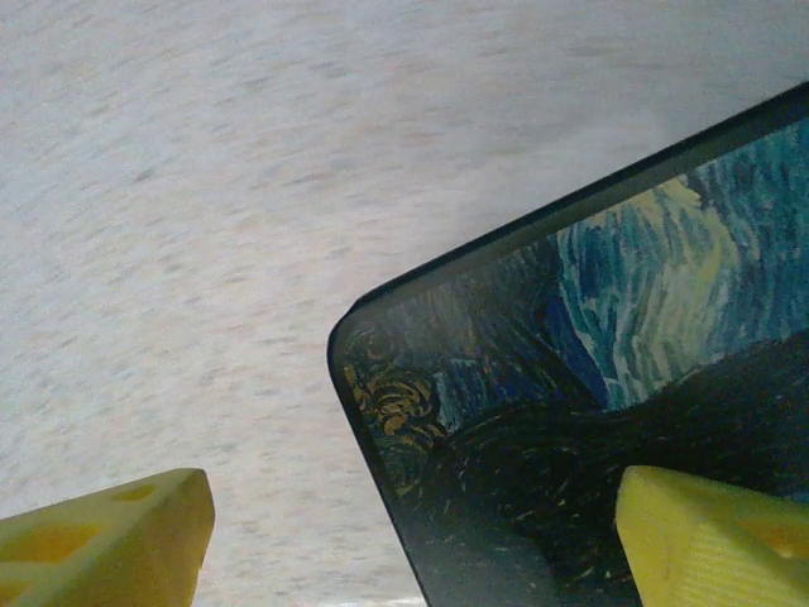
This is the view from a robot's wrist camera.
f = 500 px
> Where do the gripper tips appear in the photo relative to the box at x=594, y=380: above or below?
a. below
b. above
a. below
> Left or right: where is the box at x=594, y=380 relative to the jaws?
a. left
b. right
b. right
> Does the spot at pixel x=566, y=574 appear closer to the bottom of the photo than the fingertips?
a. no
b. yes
b. yes
